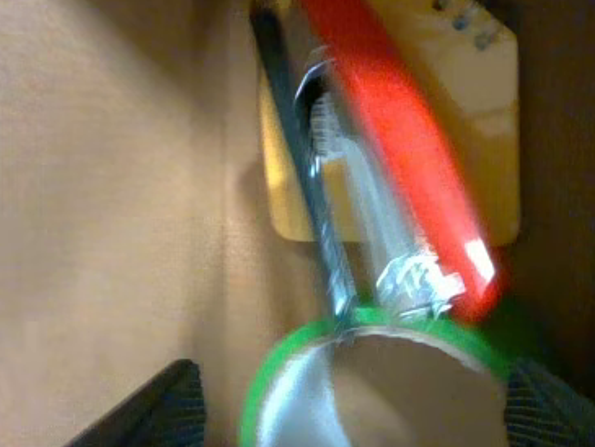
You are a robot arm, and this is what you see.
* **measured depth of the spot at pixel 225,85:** 18.6 centimetres
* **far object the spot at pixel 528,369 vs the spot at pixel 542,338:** the spot at pixel 542,338
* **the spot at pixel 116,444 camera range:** 6.8 centimetres
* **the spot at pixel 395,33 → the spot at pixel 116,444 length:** 12.4 centimetres
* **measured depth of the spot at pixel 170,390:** 8.4 centimetres
